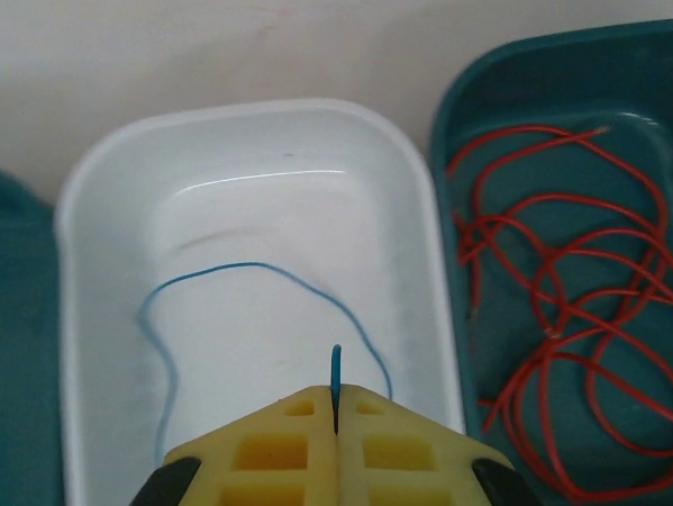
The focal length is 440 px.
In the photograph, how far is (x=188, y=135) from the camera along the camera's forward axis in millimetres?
203

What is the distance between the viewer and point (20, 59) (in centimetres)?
26.1

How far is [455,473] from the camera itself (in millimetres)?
61

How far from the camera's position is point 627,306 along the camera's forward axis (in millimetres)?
239

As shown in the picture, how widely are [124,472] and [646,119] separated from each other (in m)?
0.326

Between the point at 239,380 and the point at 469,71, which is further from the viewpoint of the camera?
the point at 239,380

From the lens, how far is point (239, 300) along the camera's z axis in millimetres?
245

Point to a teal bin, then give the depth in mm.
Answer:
(456, 107), 201 mm

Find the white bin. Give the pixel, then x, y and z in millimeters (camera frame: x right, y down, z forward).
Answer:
(108, 174), at (-105, -36, 200)

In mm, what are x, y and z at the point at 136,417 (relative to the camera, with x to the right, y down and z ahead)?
(-103, 85, 224)

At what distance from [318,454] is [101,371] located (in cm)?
17.3

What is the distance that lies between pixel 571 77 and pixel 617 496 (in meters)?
0.216

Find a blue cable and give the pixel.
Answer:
(252, 264)

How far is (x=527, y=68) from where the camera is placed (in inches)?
7.95

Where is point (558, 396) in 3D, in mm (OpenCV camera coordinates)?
(120, 78, 239)

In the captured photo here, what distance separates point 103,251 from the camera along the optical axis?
0.689 ft

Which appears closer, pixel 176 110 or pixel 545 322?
pixel 545 322

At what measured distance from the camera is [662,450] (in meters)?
0.235

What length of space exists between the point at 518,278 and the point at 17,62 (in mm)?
315

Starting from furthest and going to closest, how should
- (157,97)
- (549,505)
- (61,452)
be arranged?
1. (157,97)
2. (549,505)
3. (61,452)
